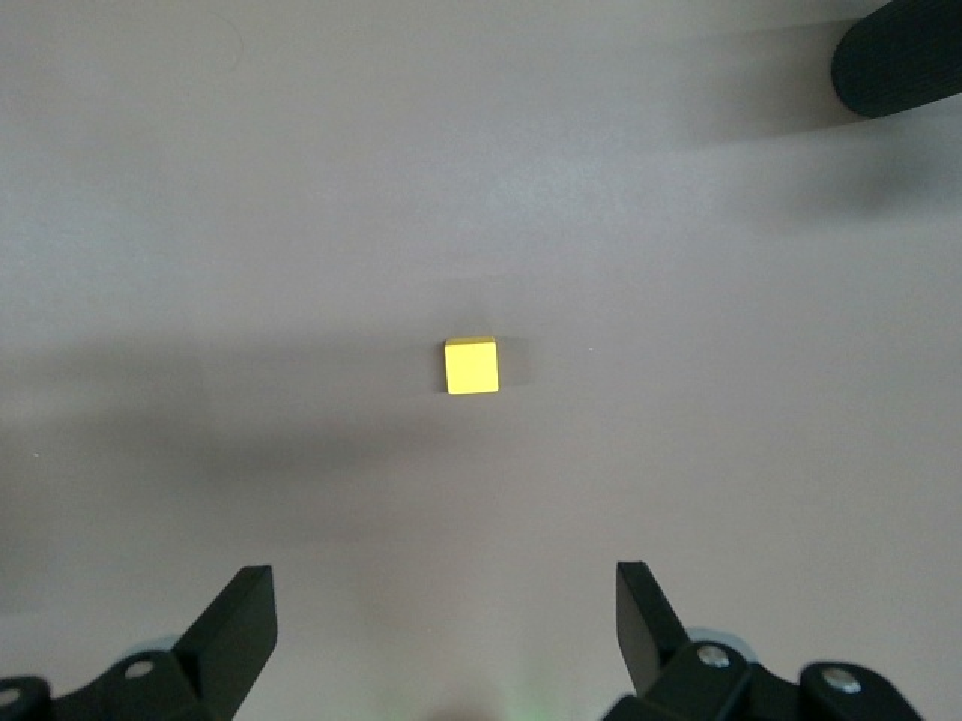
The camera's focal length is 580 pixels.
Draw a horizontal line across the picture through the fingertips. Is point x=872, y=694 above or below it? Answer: Below
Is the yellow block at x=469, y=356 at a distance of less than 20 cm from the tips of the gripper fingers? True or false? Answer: False
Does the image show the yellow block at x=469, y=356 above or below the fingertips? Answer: Above
